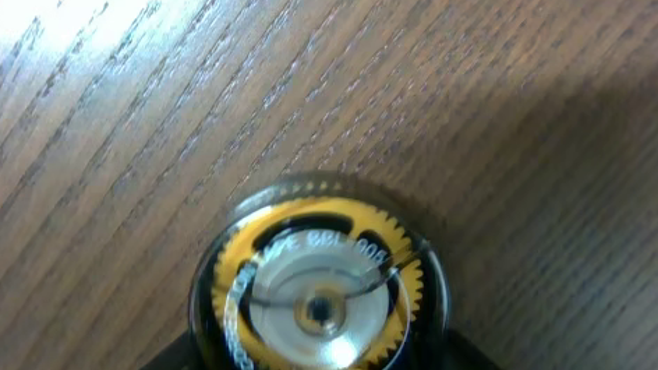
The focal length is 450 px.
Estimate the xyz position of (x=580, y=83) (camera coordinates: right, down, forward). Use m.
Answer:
(0.049, -0.020, 0.089)

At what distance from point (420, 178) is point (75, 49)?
0.226 ft

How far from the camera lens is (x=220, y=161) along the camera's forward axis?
0.286 ft

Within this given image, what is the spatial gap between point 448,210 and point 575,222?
28 mm

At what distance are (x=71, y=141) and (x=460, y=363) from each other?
81 millimetres

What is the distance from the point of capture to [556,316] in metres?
0.101

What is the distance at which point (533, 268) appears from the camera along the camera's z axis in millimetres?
98

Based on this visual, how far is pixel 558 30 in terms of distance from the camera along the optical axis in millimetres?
86

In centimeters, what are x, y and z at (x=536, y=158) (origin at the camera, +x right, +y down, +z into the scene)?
(4.2, -0.5, 9.2)

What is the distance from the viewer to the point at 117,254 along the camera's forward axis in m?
0.090

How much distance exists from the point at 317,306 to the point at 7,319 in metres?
0.067

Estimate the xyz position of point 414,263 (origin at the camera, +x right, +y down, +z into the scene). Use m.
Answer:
(0.015, 0.014, 0.081)

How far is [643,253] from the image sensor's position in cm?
9.9

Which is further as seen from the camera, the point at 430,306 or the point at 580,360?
the point at 580,360

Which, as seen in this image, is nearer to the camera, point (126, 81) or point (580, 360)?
point (126, 81)

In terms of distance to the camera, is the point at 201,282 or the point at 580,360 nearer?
the point at 201,282

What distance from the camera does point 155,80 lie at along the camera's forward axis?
83 millimetres

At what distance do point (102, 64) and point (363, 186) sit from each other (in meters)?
0.054

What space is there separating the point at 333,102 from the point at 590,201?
0.189 ft

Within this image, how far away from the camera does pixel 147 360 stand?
0.097 m

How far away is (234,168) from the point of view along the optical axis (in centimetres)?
8.8
